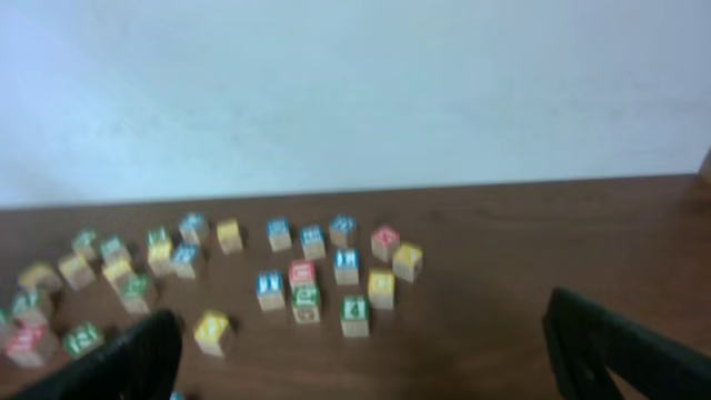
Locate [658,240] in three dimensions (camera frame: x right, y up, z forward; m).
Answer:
(0.434, -0.060, 0.506)

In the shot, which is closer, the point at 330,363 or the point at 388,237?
the point at 330,363

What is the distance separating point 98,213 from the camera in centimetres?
64.7

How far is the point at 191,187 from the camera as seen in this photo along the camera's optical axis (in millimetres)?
656

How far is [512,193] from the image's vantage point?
2.004 feet

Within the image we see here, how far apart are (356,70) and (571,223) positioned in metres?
0.398

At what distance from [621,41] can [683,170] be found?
28.9 centimetres

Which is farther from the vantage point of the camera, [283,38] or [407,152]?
[407,152]

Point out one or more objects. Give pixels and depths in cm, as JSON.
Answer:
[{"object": "white wall", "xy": [356, 90], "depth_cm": 54.3}]

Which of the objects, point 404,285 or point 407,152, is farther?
point 407,152

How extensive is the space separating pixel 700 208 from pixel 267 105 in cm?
68.9

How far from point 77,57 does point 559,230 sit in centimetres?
75.5

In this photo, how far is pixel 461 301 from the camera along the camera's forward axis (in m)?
0.447

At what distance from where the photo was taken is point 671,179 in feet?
2.008

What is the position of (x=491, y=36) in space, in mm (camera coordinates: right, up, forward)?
(193, 224, 494)

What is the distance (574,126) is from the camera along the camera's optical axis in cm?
57.1

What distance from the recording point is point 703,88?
532mm

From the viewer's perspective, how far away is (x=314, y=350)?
0.409 m
